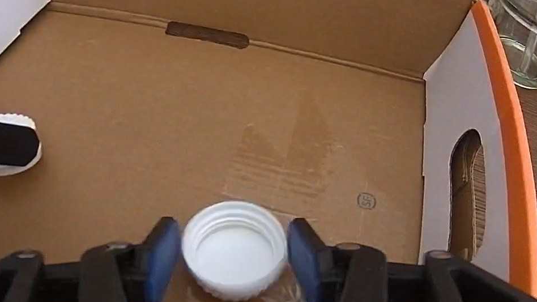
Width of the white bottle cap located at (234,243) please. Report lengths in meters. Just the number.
0.037
